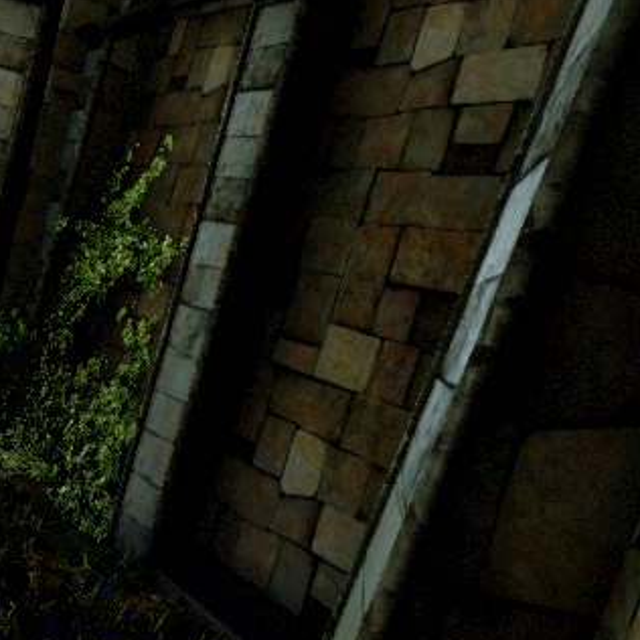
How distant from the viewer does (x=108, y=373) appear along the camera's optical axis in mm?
7638

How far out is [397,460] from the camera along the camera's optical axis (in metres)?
2.61

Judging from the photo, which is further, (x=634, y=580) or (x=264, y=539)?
(x=264, y=539)

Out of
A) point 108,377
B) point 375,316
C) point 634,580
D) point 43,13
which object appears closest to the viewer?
point 634,580

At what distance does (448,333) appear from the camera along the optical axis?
260cm

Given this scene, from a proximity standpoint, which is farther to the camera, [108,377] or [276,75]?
[108,377]

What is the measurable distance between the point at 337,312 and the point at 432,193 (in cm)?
117

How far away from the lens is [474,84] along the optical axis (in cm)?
485

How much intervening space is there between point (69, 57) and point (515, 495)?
27.9 feet

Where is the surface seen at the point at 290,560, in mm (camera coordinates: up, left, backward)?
(-1874, 221, -4883)

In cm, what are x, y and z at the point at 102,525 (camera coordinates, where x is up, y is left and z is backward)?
(-193, 200, -603)

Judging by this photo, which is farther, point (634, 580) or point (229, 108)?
point (229, 108)

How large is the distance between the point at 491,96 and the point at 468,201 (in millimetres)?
770

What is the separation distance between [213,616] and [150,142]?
5.62 metres

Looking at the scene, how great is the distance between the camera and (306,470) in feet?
16.4

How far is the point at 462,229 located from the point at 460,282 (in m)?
0.38

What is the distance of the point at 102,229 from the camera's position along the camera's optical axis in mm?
7959

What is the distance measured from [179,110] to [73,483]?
429 centimetres

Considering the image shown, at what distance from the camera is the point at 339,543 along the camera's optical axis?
4583mm

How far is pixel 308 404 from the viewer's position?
17.0ft

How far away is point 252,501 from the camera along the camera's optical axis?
5.37m

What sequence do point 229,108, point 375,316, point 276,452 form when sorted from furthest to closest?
point 229,108, point 276,452, point 375,316

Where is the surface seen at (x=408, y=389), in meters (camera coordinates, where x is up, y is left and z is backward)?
(-0.51, -0.63, -4.52)
